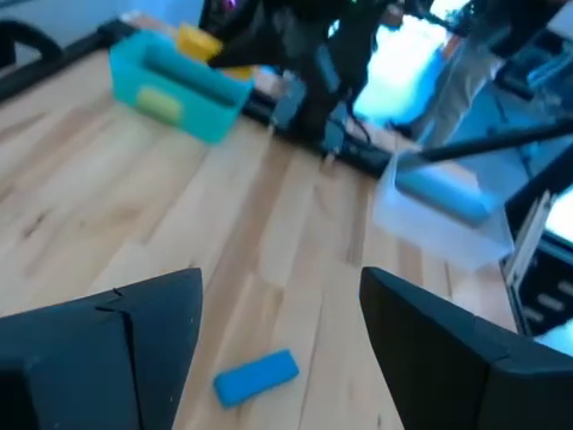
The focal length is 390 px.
Seen from the camera, the blue block at x=257, y=376 lies at a depth of thirteen inches.
The width of the blue block at x=257, y=376 is one inch.
